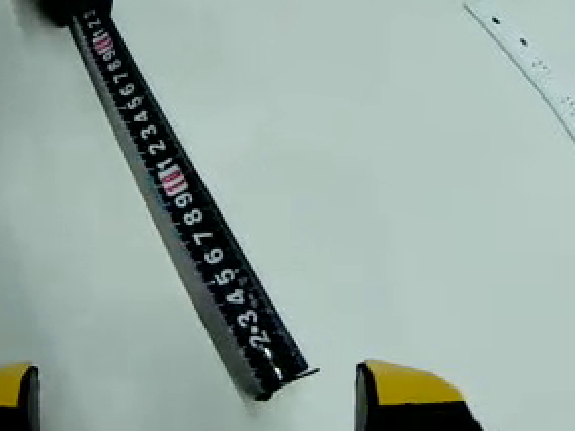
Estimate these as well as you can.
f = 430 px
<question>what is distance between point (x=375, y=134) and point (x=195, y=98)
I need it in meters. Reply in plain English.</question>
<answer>Around 0.106m.</answer>
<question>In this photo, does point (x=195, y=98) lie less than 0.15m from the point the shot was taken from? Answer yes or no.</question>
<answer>no</answer>
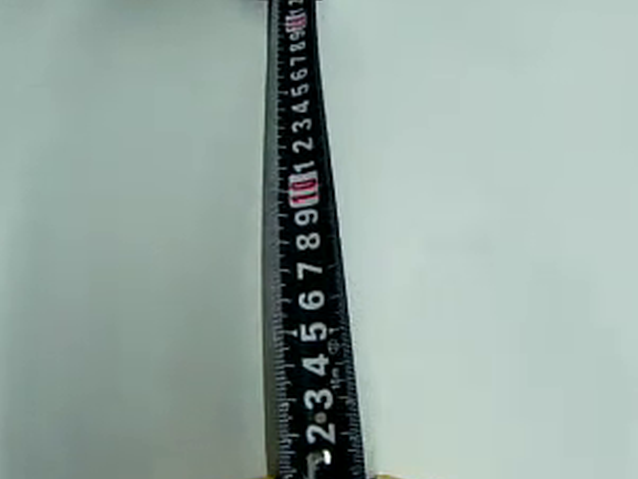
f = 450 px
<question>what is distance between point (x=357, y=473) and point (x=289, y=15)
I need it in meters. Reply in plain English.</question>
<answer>Around 0.198m.</answer>
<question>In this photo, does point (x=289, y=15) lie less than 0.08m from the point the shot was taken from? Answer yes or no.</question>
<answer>no</answer>
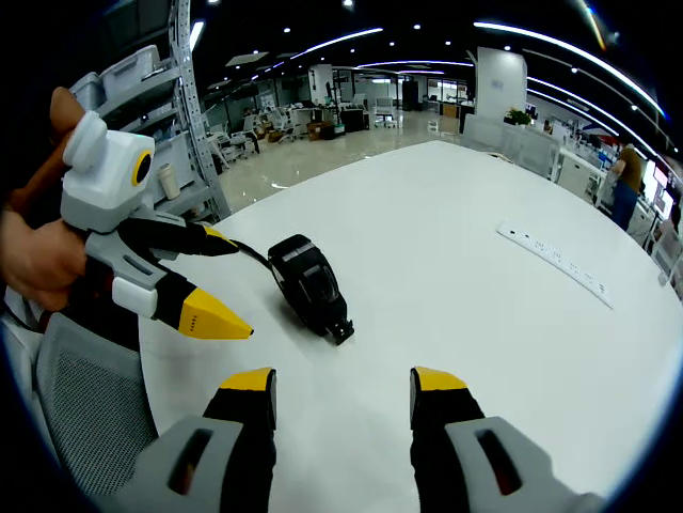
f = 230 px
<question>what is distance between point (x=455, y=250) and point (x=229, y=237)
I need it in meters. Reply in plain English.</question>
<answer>Around 0.384m.</answer>
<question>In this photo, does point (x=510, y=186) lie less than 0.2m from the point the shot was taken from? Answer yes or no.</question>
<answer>no</answer>
